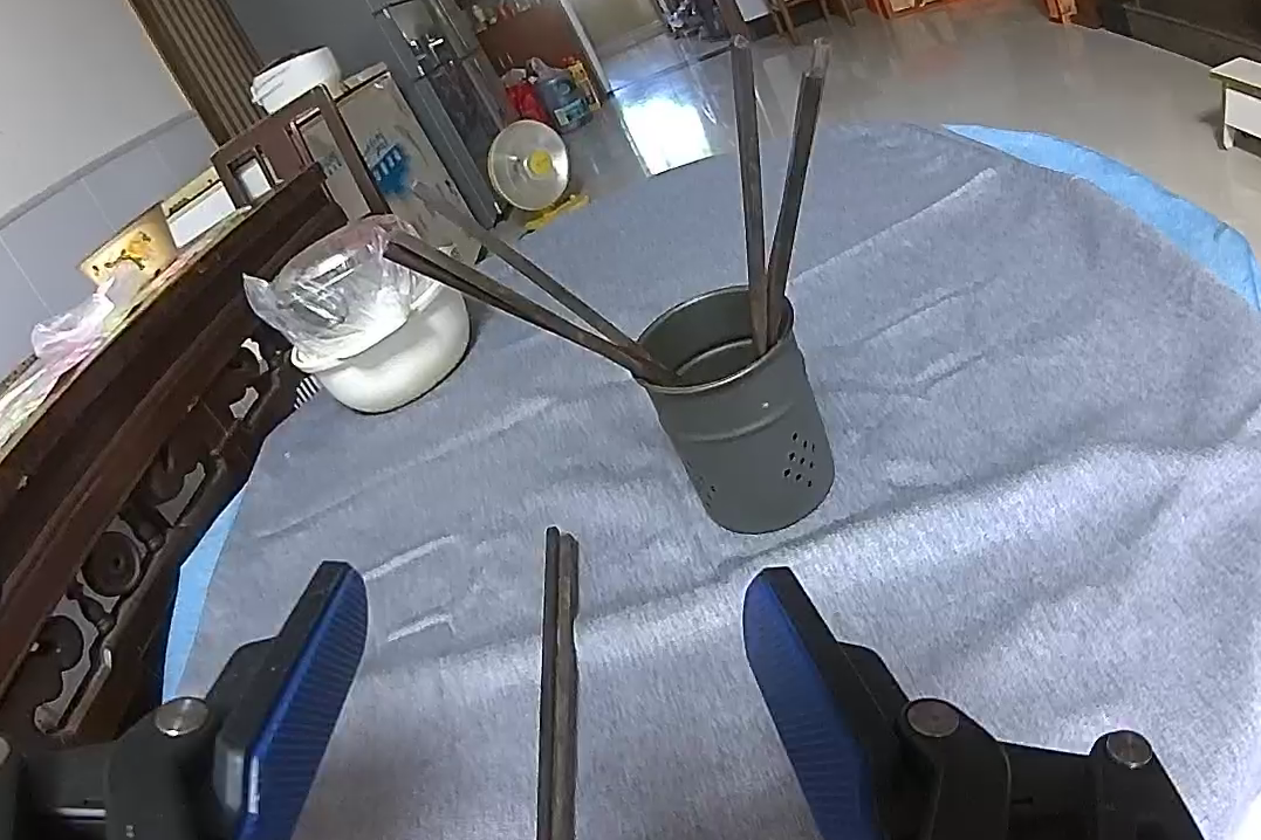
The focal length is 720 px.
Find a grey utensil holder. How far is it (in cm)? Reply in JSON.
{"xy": [745, 426], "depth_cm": 31.2}
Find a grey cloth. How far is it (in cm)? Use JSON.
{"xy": [1083, 527], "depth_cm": 25.0}
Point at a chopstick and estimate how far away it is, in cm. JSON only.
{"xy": [406, 252], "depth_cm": 29.0}
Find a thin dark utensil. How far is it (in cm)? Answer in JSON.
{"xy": [752, 210], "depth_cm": 24.5}
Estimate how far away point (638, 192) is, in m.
0.84
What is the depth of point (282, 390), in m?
0.86
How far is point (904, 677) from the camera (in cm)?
24.8
